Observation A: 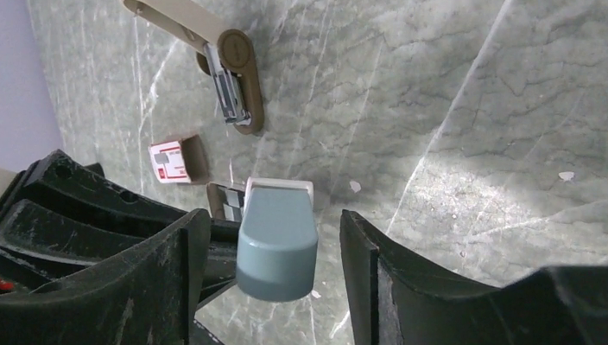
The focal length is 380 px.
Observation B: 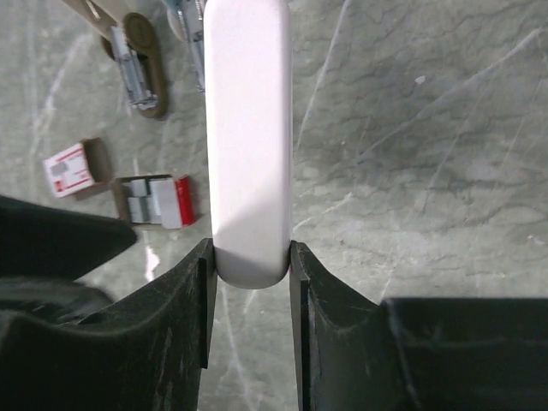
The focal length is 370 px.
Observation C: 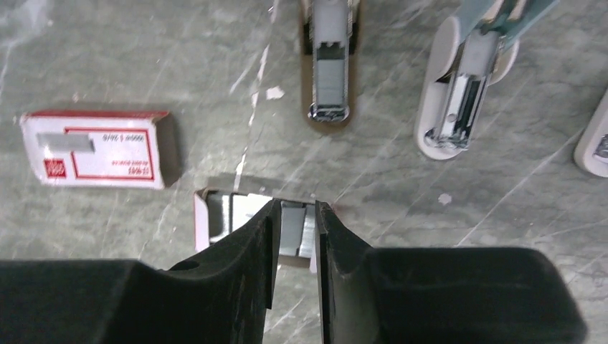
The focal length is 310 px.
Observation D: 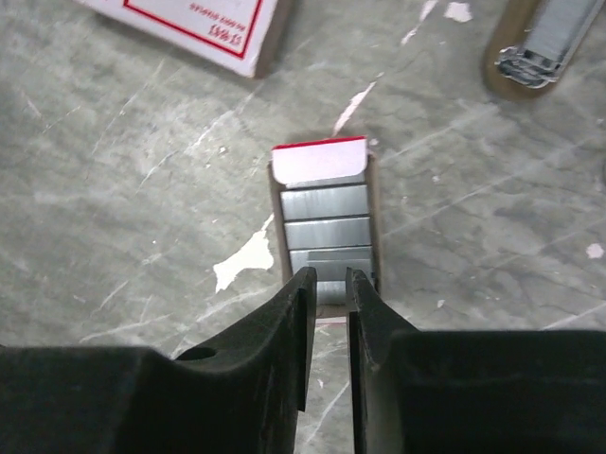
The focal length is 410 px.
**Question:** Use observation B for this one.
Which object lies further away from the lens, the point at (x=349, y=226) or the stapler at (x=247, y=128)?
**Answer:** The point at (x=349, y=226)

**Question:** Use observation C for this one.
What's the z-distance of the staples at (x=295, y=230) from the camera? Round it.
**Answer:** Around 0.18 m

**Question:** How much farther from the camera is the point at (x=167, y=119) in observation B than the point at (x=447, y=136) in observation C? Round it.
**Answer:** 0.11 m

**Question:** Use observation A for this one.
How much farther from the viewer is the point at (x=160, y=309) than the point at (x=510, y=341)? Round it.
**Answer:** Around 0.05 m

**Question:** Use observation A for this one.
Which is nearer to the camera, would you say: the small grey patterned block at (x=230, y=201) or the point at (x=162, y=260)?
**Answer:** The point at (x=162, y=260)

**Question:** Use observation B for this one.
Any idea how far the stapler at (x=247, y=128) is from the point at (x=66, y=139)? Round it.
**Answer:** Around 0.28 m

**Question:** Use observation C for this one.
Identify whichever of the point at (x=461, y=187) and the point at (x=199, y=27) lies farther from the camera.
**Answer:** The point at (x=461, y=187)

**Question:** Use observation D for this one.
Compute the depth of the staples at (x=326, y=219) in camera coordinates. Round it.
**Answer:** Around 0.17 m

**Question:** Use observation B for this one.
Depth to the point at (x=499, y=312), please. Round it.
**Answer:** Around 0.03 m

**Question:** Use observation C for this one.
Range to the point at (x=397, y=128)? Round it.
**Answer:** Around 0.17 m

